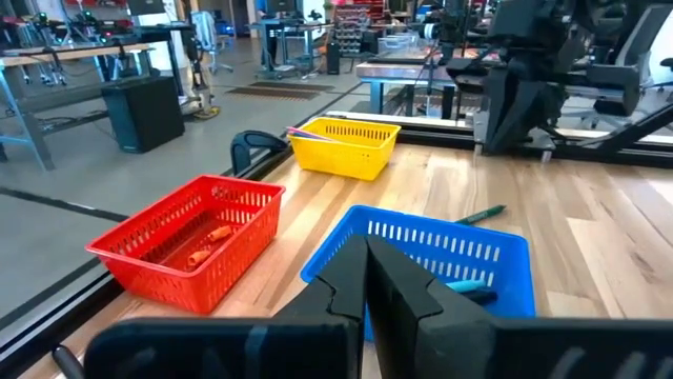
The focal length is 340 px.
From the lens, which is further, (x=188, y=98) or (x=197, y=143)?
(x=188, y=98)

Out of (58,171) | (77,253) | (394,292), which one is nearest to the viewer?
(394,292)

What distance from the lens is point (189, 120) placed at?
12.087 feet

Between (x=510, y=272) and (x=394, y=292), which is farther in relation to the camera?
(x=510, y=272)

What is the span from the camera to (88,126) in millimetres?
3576

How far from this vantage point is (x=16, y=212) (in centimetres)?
209.0

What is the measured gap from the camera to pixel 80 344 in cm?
25.8

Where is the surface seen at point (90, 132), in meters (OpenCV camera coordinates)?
(-2.516, -0.611, 3.423)

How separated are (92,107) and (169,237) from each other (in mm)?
3755

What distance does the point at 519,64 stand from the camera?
405 mm

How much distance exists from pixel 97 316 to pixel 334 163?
33.4cm

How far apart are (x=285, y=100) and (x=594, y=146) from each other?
4109 mm

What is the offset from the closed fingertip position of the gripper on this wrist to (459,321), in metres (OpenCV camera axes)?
(0.010, 0.002, -0.053)

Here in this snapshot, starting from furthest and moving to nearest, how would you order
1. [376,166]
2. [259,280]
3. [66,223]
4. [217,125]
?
[217,125] > [66,223] > [376,166] > [259,280]

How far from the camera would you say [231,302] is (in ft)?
0.966

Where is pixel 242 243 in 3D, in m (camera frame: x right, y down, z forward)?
(-0.087, 0.046, 0.306)

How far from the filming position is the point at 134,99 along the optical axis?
2.759 metres

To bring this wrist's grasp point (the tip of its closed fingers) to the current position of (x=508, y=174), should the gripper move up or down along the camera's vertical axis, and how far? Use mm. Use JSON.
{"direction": "up", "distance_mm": 46}

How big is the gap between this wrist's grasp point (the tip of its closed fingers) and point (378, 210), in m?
0.210

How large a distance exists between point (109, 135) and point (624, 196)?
3.979 meters

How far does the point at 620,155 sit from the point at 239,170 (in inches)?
24.13

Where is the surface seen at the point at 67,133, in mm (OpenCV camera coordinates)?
(-2729, -596, 3392)

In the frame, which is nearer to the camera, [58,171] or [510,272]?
[510,272]

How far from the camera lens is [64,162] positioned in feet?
9.077

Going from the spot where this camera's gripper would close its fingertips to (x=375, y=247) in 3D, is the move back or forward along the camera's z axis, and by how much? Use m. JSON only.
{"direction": "back", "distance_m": 0.018}

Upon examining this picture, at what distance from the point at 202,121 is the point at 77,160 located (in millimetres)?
1234

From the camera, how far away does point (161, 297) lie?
0.286 metres
